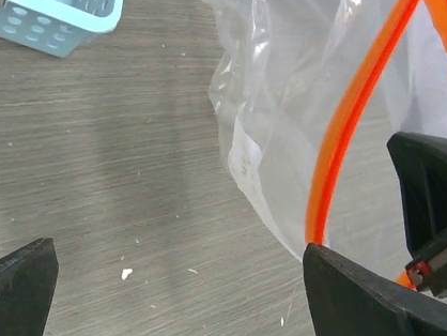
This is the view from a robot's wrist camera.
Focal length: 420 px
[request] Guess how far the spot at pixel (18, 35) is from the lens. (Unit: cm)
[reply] That's 28.3 centimeters.
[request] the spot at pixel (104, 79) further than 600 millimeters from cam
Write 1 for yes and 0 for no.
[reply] 0
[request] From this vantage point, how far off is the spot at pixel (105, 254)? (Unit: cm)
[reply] Depth: 31.7 centimeters.
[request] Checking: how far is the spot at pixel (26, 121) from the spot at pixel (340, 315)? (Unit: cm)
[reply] 26.2 centimeters or so.
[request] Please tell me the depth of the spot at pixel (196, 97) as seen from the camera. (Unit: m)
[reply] Its depth is about 0.396 meters.
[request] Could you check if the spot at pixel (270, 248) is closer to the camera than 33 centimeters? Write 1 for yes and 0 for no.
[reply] 0
